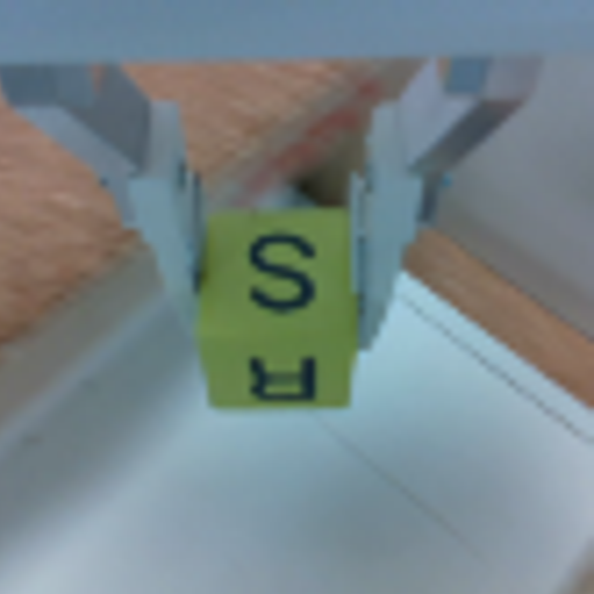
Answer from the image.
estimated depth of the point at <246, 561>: 30 centimeters
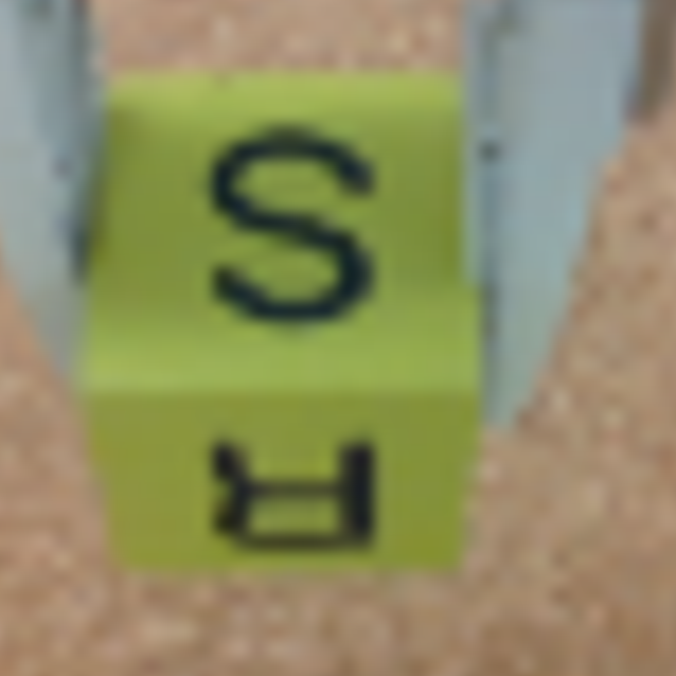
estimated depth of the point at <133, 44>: 39 centimeters
